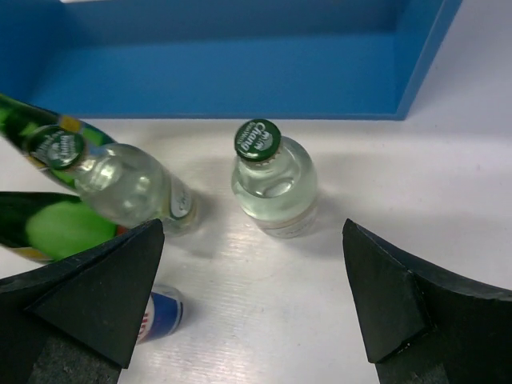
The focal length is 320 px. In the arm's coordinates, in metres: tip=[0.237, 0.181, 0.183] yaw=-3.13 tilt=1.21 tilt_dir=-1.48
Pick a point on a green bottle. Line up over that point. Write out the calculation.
Green bottle: at (22, 119)
Where the gripper would land: (294, 264)
Offset right in the picture ≈ -0.188 m
Offset up in the picture ≈ 0.096 m
Picture right, in the arm's axes = (cos(yaw), sin(yaw)) = (cos(-3.13), sin(-3.13)) = (-1.000, -0.012)
Picture up, in the arm's axes = (-sin(yaw), cos(yaw)) = (0.012, -1.000)
Move = offset right × picture right + offset up × picture up = -0.188 × (-1.000, -0.012) + 0.096 × (0.012, -1.000) = (0.189, -0.094) m
New position = tip + move = (0.237, 0.181) + (0.189, -0.094) = (0.426, 0.087) m
Distance to move = √(0.189² + (-0.094)²) = 0.211 m
Already lined up (within 0.02 m)? 0.211 ≥ 0.02, so no
